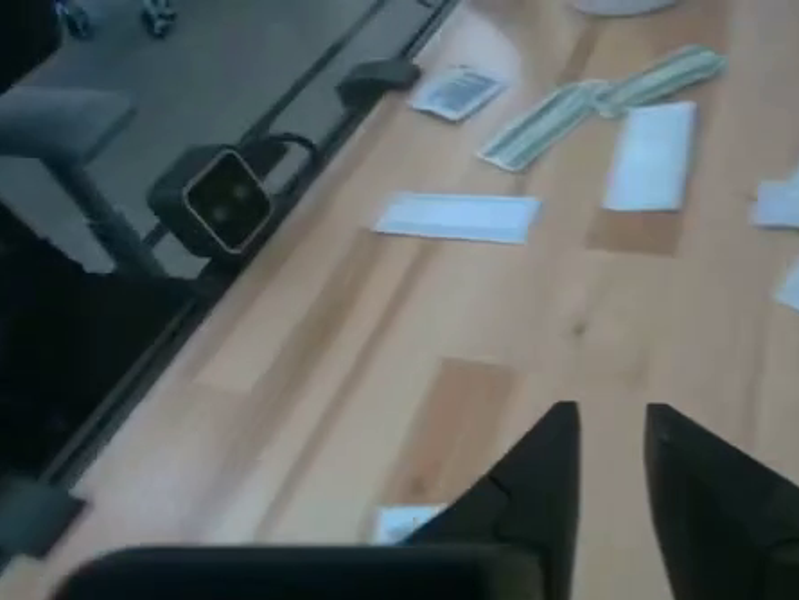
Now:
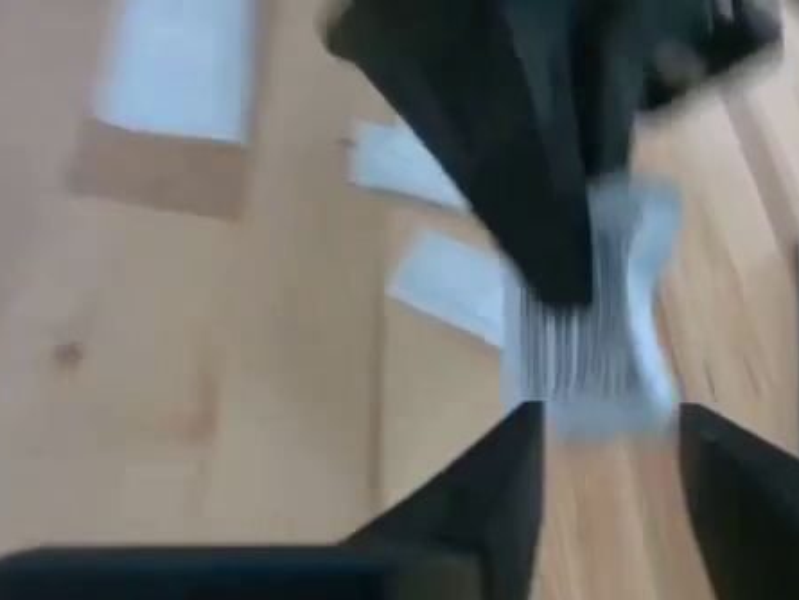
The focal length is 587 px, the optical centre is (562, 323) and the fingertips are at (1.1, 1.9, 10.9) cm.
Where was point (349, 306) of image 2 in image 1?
[744, 306]
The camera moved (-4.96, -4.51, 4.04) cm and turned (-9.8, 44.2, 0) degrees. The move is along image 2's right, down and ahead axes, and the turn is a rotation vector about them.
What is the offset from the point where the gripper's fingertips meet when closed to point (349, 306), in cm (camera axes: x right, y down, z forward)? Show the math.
Same point in image 1: (744, 306)
Lens distortion: small
With the camera's turn undone = (744, 306) rotated by (9.8, -44.2, 0) degrees = (261, 193)
Shift in y = 193 - 306 = -113 px
Pixels from centre = 193 - 323 = -130 px
Depth = (focal length * move down - pixels from centre * move ahead) / shift = (587 * (-4.51) - (-130) * 4.04) / (-113) = (-2647.37 - (-525.2)) / (-113) = -2122.17 / (-113) = 18.8 cm
Right of the camera = (x - centre x) * depth / focal length = (349 - 562) * 18.8 / 587 = -6.8 cm
Down from the camera = (y - centre y) * depth / focal length = (306 - 323) * 18.8 / 587 = -0.5 cm
Offset = (right, down, depth) - fingertips = (-6.8, -0.5, 18.8) - (1.1, 1.9, 10.9) = (-7.9, -2.4, 7.9) cm
Is that point where the fingertips would close? no
